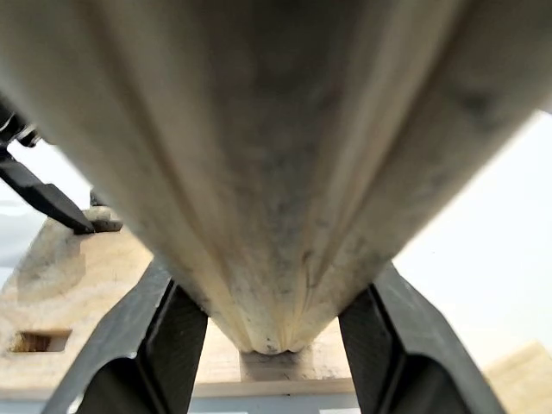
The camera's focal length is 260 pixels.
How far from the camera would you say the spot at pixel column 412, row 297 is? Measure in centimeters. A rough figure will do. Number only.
6

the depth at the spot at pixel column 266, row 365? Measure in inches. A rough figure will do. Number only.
5

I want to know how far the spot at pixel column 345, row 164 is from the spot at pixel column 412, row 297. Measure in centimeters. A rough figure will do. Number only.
4

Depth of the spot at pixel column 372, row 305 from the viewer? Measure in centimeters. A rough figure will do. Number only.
6

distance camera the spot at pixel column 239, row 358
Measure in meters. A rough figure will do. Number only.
0.11

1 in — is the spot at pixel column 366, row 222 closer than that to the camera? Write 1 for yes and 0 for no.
0

